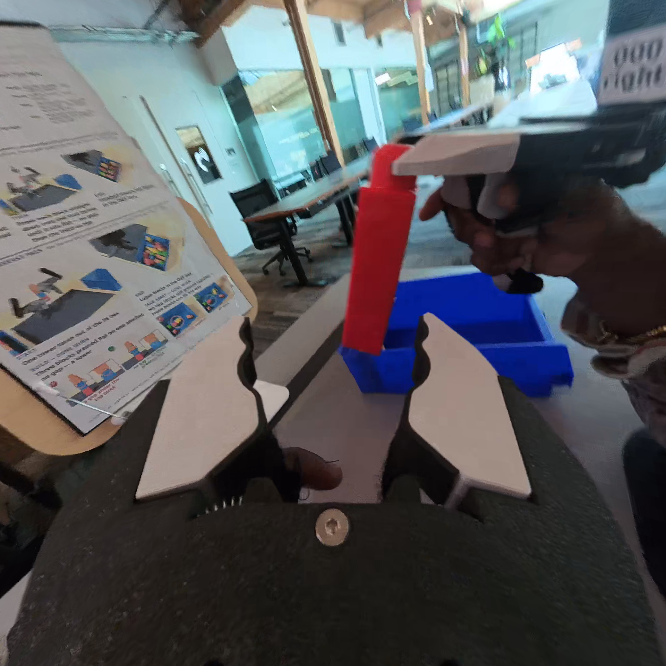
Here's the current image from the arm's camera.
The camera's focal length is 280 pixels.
Q1. The spot at pixel <86, 119> nearer to the lens than the spot at pixel <87, 23>? Return a boolean.
A1. True

Q2. What's the straight distance from the spot at pixel <240, 266> over to the spot at pixel <335, 473>? In centimeters, please.
A2. Estimated: 449.2 centimetres.

Q3. What depth does the camera see the spot at pixel <645, 51> at? In centimeters, please.
A3. 14.7 centimetres or so.

Q4. What is the distance between the camera and the spot at pixel <435, 200>? In centimeters, please.
A4. Maybe 19.9 centimetres.

Q5. For this image, determine the depth of the spot at pixel <630, 427>. In centimeters, please.
A5. Roughly 31.4 centimetres from the viewpoint.

Q6. which is deeper the spot at pixel <335, 473> or the spot at pixel <240, 266>
A6. The spot at pixel <240, 266>, I'd say.

